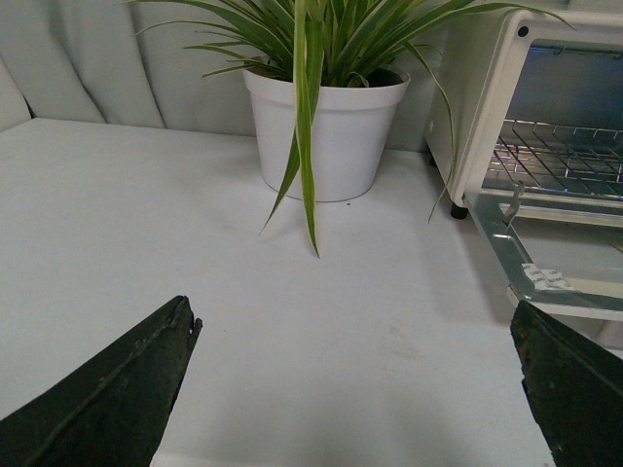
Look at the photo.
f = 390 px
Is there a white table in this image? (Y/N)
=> Y
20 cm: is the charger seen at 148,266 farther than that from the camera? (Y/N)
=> no charger visible
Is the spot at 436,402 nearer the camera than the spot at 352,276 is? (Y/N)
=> Y
